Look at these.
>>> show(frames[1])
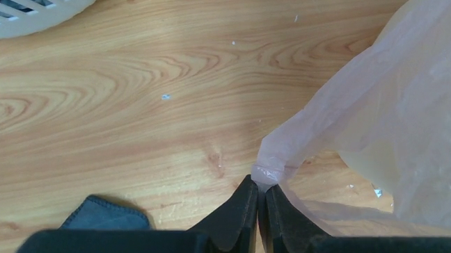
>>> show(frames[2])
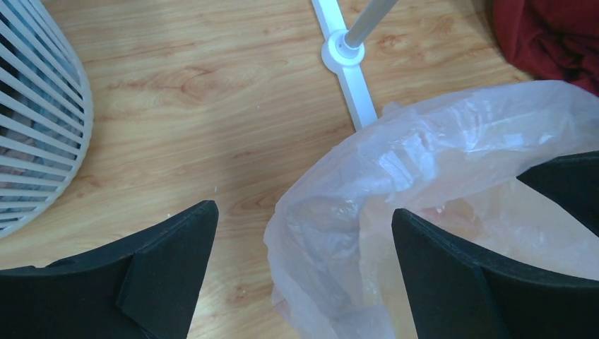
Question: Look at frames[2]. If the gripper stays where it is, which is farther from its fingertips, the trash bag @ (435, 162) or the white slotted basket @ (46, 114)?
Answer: the white slotted basket

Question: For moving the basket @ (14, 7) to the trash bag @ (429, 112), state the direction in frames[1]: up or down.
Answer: down

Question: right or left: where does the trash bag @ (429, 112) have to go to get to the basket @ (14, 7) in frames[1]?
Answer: left

